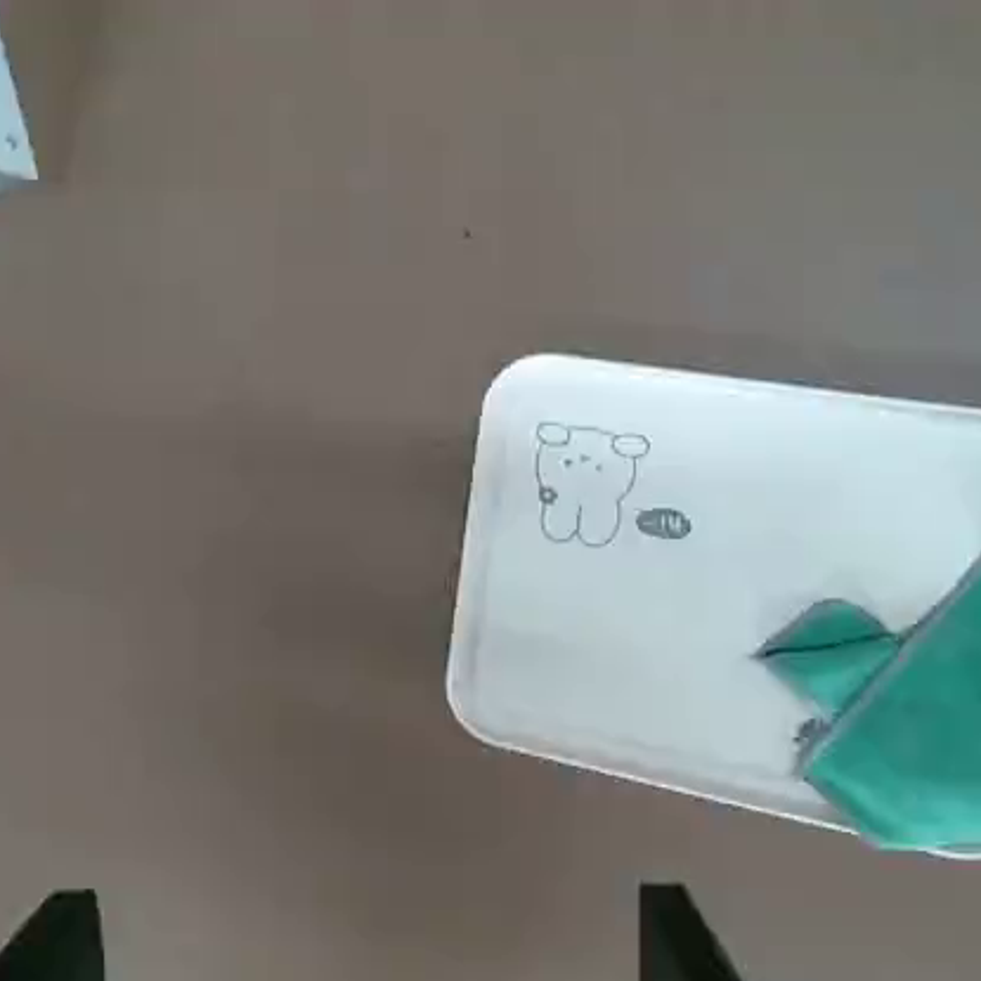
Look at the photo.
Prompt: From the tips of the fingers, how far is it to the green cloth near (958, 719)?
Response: ~37.8 cm

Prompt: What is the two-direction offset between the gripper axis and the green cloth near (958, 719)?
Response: 25.8 cm right, 4.7 cm down

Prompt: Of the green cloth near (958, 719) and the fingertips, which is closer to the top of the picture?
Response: the green cloth near (958, 719)

